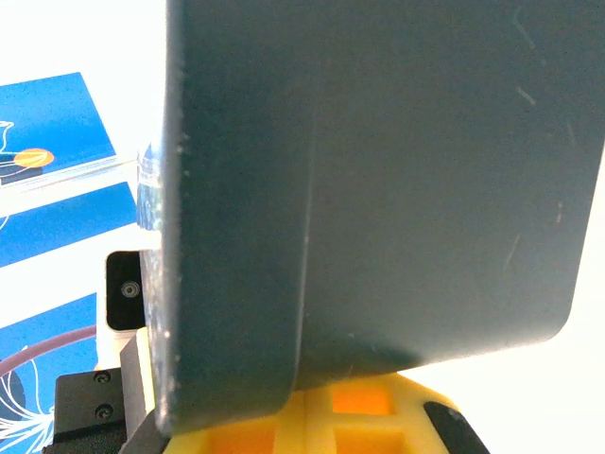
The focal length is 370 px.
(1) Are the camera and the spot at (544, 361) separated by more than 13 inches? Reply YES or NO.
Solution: NO
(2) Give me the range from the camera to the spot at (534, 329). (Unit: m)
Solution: Roughly 0.071 metres from the viewpoint.
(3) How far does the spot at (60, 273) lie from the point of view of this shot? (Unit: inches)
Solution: Depth: 27.6 inches.
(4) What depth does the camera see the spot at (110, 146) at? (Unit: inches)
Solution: 28.5 inches from the camera.
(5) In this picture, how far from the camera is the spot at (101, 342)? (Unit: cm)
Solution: Looks like 17.8 centimetres.
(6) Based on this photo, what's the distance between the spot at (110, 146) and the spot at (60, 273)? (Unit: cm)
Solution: Around 26.4 centimetres.
